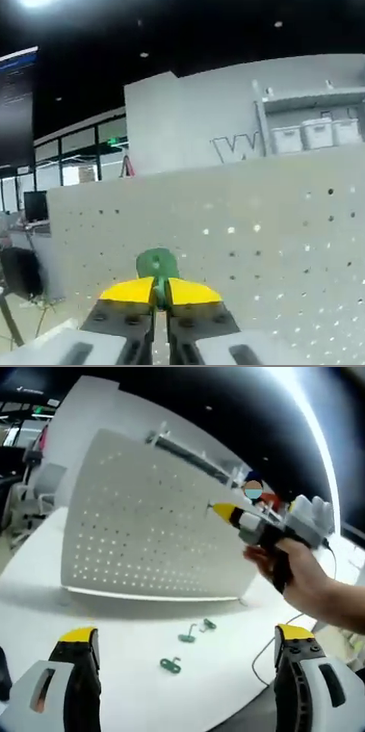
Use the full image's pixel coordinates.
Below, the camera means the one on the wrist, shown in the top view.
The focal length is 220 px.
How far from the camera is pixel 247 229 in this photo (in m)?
0.203

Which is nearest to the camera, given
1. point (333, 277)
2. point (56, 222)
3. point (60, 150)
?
point (333, 277)

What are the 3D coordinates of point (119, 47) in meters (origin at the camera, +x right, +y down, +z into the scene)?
(-0.687, -1.550, 2.092)

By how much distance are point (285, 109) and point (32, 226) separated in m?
3.256

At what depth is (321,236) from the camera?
7.01 inches

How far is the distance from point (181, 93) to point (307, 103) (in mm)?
1617

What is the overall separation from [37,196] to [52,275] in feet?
3.555

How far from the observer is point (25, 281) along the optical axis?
69.61 inches

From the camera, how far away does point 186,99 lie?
9.018 feet

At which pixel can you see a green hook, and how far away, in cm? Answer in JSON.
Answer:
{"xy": [156, 264], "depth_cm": 12.8}

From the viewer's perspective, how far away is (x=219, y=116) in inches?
103.00

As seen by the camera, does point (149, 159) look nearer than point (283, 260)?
No

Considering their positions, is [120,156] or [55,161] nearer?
[120,156]

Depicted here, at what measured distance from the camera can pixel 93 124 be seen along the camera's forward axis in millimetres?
3841

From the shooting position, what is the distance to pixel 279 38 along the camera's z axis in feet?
6.607

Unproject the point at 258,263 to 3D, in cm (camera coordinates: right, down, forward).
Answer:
(7.7, 8.0, 19.9)

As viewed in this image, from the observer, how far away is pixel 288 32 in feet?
6.236

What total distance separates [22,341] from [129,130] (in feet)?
8.878
